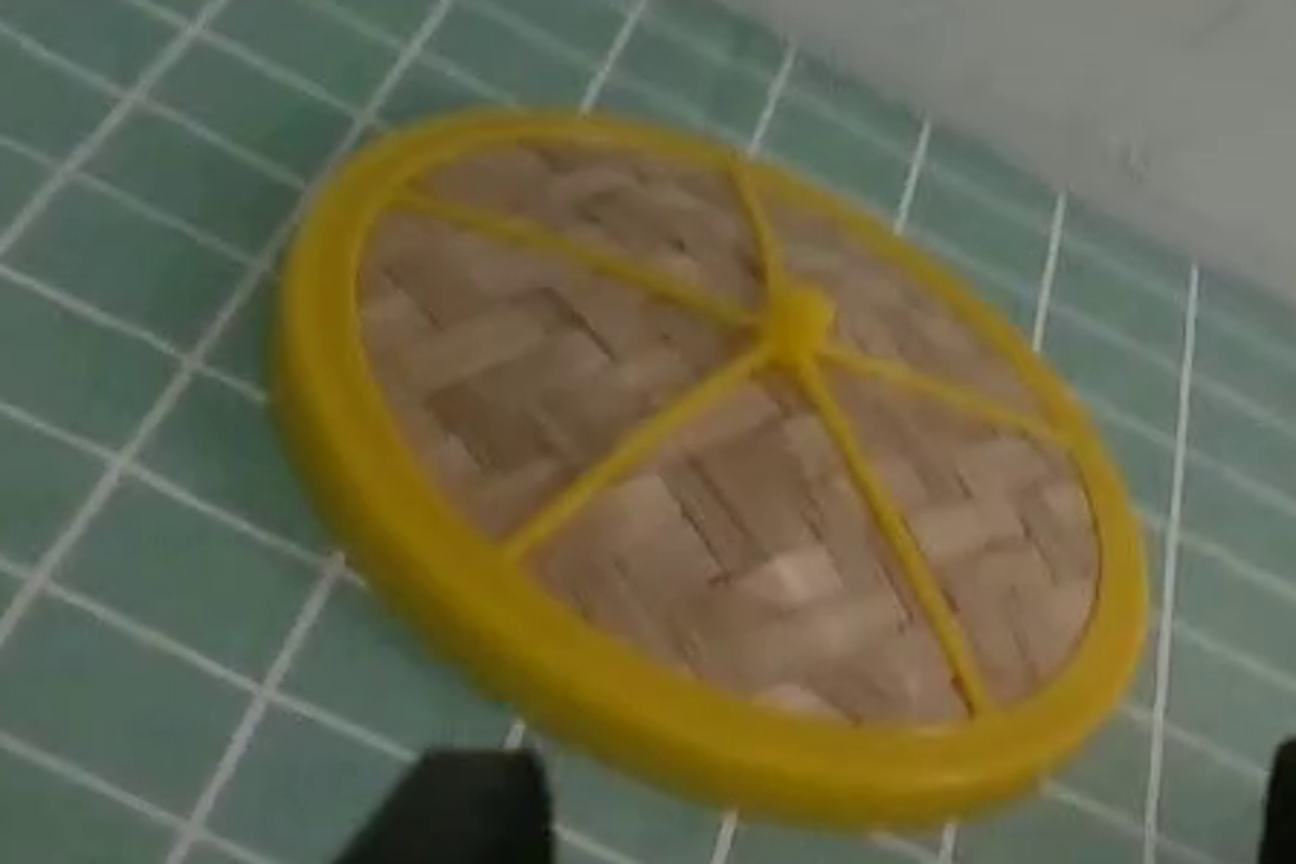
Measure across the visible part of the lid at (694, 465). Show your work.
Physical span ≈ 20.9 cm
Endpoints: (280, 293), (1142, 652)
Span in the image = √((1142 − 280)² + (652 − 293)²) = 934 px
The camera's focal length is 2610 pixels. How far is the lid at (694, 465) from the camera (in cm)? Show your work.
Depth = focal length × physical span ÷ span in the image = 2610 × 20.9 ÷ 934 = 58.4 cm
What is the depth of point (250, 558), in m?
0.504
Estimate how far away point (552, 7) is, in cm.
73.0
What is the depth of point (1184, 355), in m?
0.745
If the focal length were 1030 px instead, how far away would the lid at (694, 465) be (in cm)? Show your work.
Depth = focal length × physical span ÷ span in the image = 1030 × 20.9 ÷ 934 = 23.0 cm
